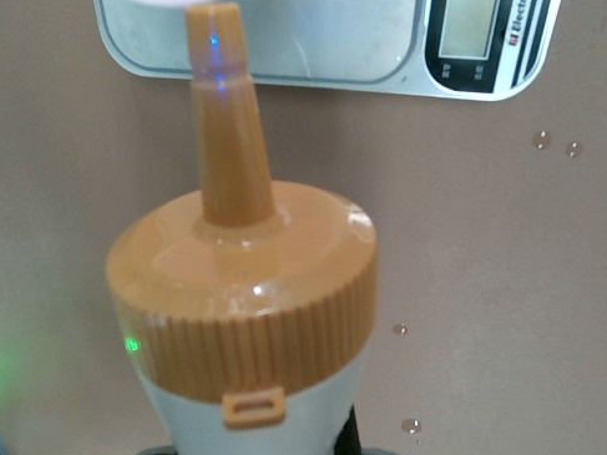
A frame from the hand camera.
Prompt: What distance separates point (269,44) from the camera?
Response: About 21.6 cm.

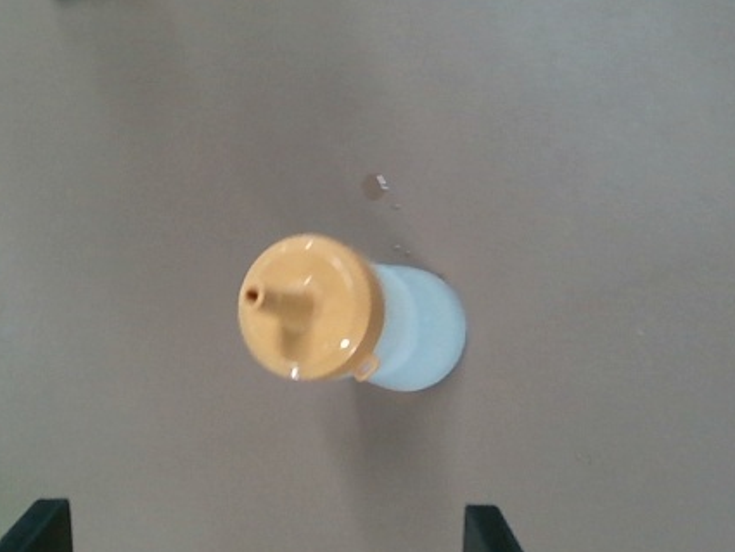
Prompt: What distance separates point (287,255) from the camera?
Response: About 24.7 cm.

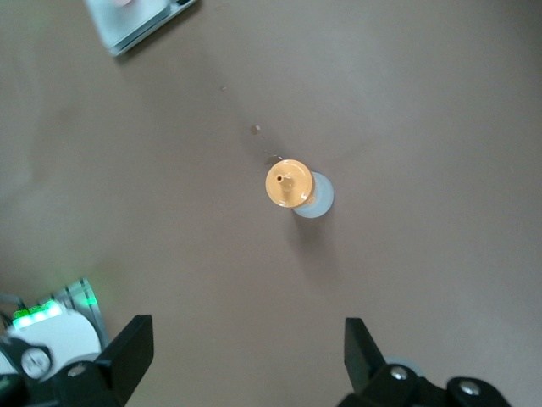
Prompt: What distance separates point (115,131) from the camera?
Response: About 62.1 cm.

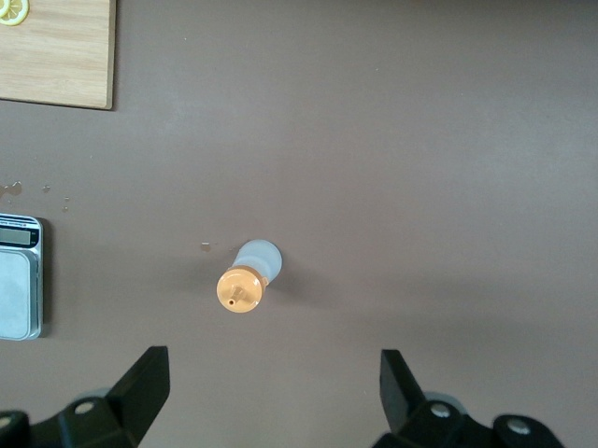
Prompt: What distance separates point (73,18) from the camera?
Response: About 52.2 cm.

